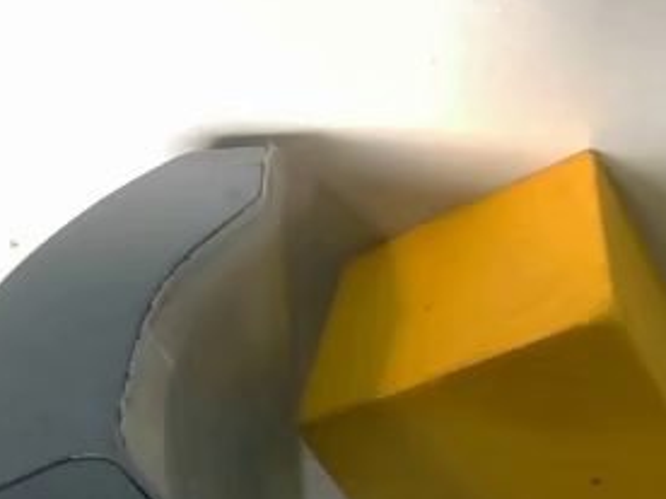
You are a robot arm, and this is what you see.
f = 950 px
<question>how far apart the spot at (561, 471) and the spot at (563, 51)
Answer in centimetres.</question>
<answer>around 5.3 centimetres</answer>
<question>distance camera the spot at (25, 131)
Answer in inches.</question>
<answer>around 5.6 inches</answer>
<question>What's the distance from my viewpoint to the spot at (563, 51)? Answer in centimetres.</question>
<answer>around 12.3 centimetres</answer>
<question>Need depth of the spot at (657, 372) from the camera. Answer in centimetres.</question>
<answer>around 11.1 centimetres</answer>
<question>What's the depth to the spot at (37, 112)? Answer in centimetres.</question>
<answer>around 14.0 centimetres</answer>
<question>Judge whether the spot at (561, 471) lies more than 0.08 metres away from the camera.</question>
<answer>yes</answer>
